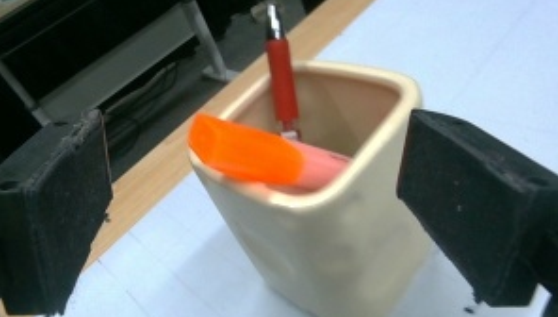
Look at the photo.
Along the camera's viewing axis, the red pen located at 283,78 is 0.199 m out.
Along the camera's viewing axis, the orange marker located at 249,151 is 0.147 m out.
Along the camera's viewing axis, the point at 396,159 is 0.160 m out.
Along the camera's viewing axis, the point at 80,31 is 1.440 m out.
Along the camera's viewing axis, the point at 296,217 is 0.144 m out.
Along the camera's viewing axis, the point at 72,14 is 1.402 m out.
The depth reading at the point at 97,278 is 0.290 m.
